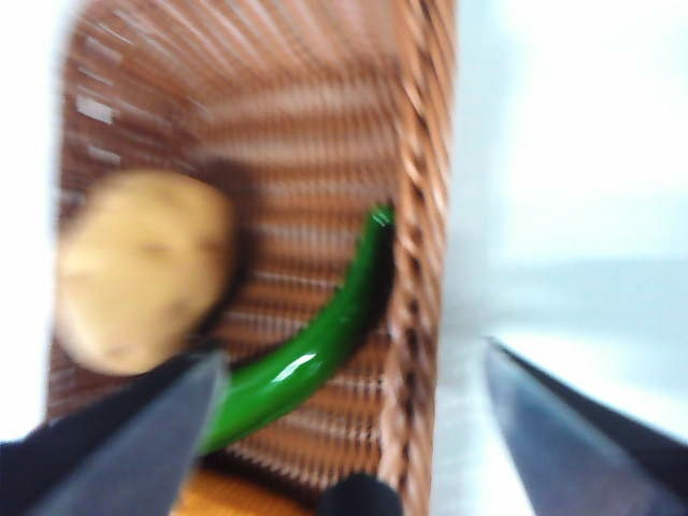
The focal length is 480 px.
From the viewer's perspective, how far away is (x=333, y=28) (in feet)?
0.616

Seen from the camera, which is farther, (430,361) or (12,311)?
(12,311)

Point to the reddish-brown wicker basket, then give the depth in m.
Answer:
[418, 214], 0.139 m

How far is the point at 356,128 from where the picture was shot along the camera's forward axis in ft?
0.675

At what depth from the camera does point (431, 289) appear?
14.6 cm

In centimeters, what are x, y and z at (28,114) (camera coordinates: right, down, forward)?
(-22.4, -9.8, 33.5)

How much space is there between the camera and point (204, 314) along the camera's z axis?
0.210 meters

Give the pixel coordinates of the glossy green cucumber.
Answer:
[323, 344]

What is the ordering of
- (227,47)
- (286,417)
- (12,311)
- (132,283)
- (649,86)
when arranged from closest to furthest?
(286,417)
(649,86)
(132,283)
(227,47)
(12,311)

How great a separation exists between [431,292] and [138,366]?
0.426ft

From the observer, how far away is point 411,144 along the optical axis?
0.446 feet

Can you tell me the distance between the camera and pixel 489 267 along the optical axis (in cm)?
18.9

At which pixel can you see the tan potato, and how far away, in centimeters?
[139,269], 18.4 centimeters

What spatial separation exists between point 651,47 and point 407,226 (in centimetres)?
10.7

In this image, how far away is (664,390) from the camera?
6.38 inches

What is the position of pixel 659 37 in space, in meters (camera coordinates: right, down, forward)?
(0.102, -0.073, 0.161)

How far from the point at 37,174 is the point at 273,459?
0.344 metres

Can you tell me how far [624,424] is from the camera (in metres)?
0.072

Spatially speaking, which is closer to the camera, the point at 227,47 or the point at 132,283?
the point at 132,283

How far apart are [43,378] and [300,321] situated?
12.1cm
